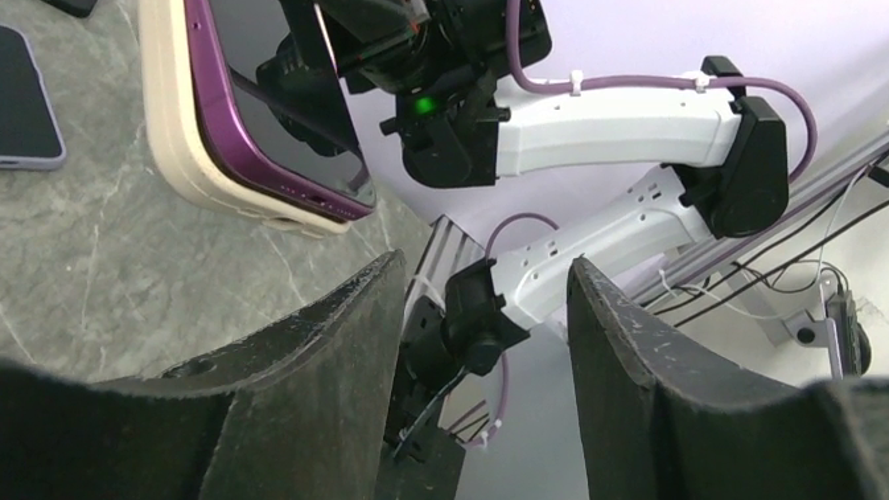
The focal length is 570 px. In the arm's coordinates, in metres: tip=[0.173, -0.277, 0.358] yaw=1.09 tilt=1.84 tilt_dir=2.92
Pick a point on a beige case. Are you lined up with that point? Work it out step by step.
Beige case: pixel (200, 181)
Where the gripper would land if lowered straight down: below the picture
Error right in the picture ≈ -0.065 m
Error up in the picture ≈ -0.014 m (measured parallel to the ground, though from here the point appears above the landing spot)
Picture right, in the arm's axes = (cos(yaw), sin(yaw)) = (cos(1.09), sin(1.09)) = (0.462, 0.887)
Picture up, in the arm's axes = (-sin(yaw), cos(yaw)) = (-0.887, 0.462)
Move = error right · picture right + error up · picture up = -0.065 · (0.462, 0.887) + (-0.014) · (-0.887, 0.462) = (-0.018, -0.064) m
Target = tip + move = (0.173, -0.277) + (-0.018, -0.064) = (0.155, -0.341) m
Distance to move = √((-0.018)² + (-0.064)²) = 0.066 m
Lined up (within 0.02 m)? 0.066 ≥ 0.02, so no
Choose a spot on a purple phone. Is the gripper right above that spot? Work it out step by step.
Purple phone: pixel (266, 160)
Where the gripper would land if lowered straight down: below the picture
Error right in the picture ≈ -0.058 m
Error up in the picture ≈ -0.006 m (measured parallel to the ground, though from here the point appears above the landing spot)
Picture right, in the arm's axes = (cos(yaw), sin(yaw)) = (cos(1.09), sin(1.09)) = (0.462, 0.887)
Picture up, in the arm's axes = (-sin(yaw), cos(yaw)) = (-0.887, 0.462)
Move = error right · picture right + error up · picture up = -0.058 · (0.462, 0.887) + (-0.006) · (-0.887, 0.462) = (-0.021, -0.054) m
Target = tip + move = (0.173, -0.277) + (-0.021, -0.054) = (0.152, -0.331) m
Distance to move = √((-0.021)² + (-0.054)²) = 0.058 m
Lined up (within 0.02 m)? 0.058 ≥ 0.02, so no
